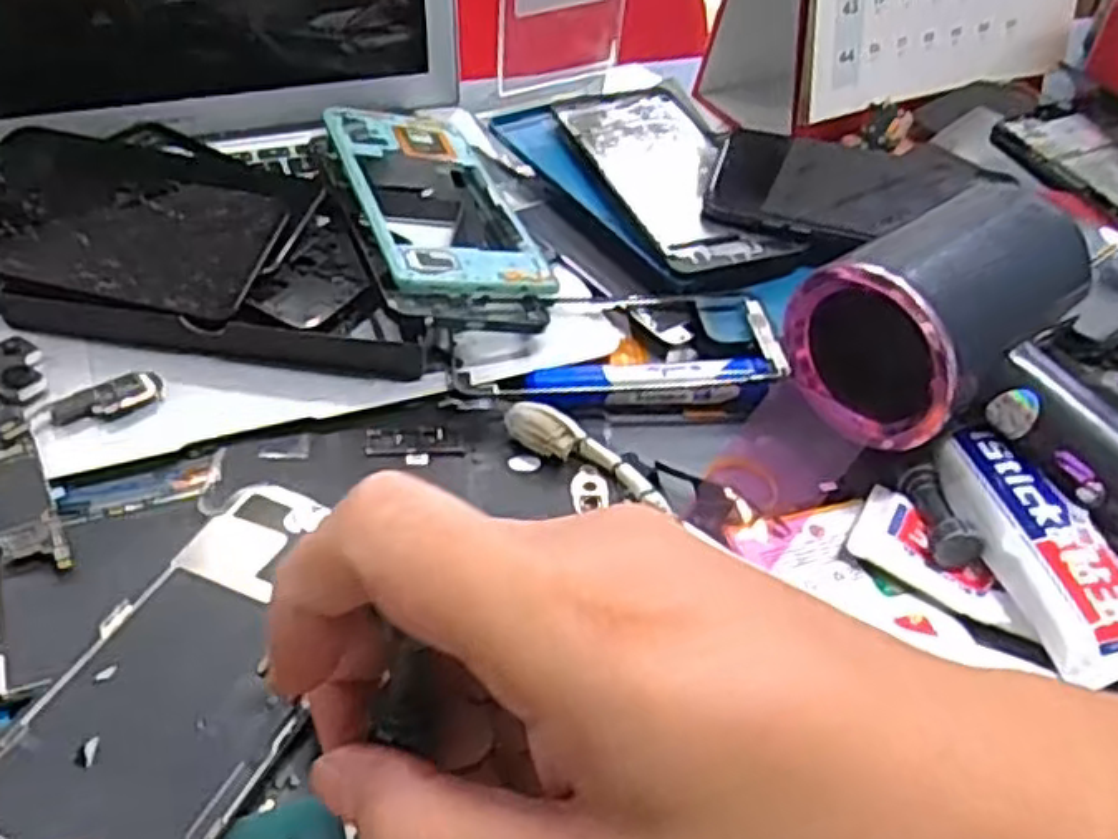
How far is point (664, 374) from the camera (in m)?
0.41
